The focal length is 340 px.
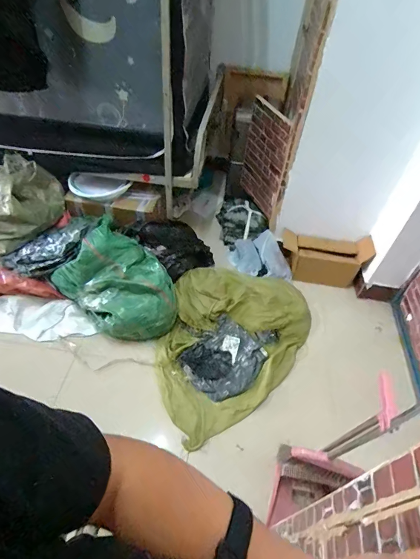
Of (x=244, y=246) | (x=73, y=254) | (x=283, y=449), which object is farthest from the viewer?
(x=244, y=246)

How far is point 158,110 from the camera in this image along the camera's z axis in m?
1.713

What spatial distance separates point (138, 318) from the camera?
153.1cm

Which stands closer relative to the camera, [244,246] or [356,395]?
[356,395]

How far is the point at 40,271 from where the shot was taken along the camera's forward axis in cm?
163.8

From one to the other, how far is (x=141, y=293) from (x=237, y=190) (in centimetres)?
103.5

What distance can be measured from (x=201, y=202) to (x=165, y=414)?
149.2 cm

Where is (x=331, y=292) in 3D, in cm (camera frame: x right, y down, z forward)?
(69.4, 7.7, 192.3)

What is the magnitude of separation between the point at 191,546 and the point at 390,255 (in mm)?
1723

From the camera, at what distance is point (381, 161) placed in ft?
5.451

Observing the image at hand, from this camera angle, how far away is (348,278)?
1885mm

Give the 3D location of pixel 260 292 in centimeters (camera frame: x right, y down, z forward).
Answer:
(25.0, 6.5, 168.5)

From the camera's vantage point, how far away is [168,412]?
1.467 meters

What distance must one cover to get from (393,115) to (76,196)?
65.03 inches

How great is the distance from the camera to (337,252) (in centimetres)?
188.9

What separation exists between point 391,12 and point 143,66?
101.0cm

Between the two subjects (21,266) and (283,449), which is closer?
(283,449)

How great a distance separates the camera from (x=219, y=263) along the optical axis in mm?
2041

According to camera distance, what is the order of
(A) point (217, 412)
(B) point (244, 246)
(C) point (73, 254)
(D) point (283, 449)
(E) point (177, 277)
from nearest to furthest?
1. (D) point (283, 449)
2. (A) point (217, 412)
3. (C) point (73, 254)
4. (E) point (177, 277)
5. (B) point (244, 246)

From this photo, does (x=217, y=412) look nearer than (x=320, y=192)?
Yes

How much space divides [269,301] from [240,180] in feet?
2.937

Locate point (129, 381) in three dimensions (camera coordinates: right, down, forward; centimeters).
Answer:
(-36.7, 46.6, 153.9)

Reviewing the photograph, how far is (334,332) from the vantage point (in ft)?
6.181
